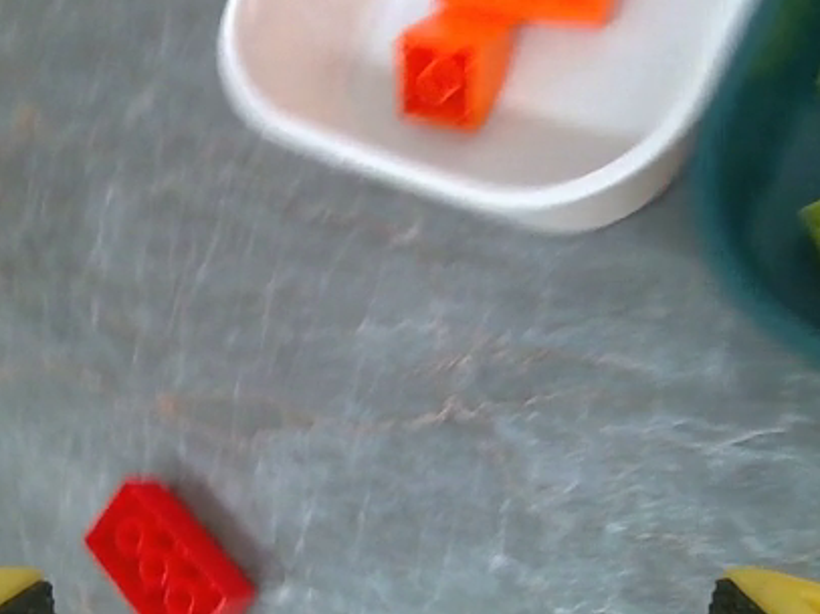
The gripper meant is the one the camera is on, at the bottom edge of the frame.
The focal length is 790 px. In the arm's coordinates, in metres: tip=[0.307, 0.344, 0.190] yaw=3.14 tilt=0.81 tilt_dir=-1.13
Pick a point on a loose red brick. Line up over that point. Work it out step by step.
Loose red brick: at (170, 568)
Where the gripper would land: (604, 549)
Gap right in the image ≈ -0.151 m
Gap up in the image ≈ -0.008 m
Image right, in the arm's axes = (cos(yaw), sin(yaw)) = (cos(3.14), sin(3.14)) = (-1.000, 0.002)
Image up, in the arm's axes = (-sin(yaw), cos(yaw)) = (-0.002, -1.000)
Move = gap right × image right + gap up × image up = -0.151 × (-1.000, 0.002) + (-0.008) × (-0.002, -1.000) = (0.151, 0.008) m
New position = tip + move = (0.307, 0.344) + (0.151, 0.008) = (0.458, 0.352) m
Length of the move = √(0.151² + 0.008²) = 0.151 m
Lined up to begin with (within 0.02 m)? 0.151 ≥ 0.02, so no
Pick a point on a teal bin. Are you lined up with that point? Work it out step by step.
Teal bin: at (742, 134)
Where the gripper would land: (604, 549)
Gap right in the image ≈ 0.051 m
Gap up in the image ≈ 0.111 m
Image right, in the arm's axes = (cos(yaw), sin(yaw)) = (cos(3.14), sin(3.14)) = (-1.000, 0.002)
Image up, in the arm's axes = (-sin(yaw), cos(yaw)) = (-0.002, -1.000)
Move = gap right × image right + gap up × image up = 0.051 × (-1.000, 0.002) + 0.111 × (-0.002, -1.000) = (-0.051, -0.111) m
New position = tip + move = (0.307, 0.344) + (-0.051, -0.111) = (0.256, 0.233) m
Length of the move = √((-0.051)² + (-0.111)²) = 0.122 m
Lined up (within 0.02 m)? 0.122 ≥ 0.02, so no
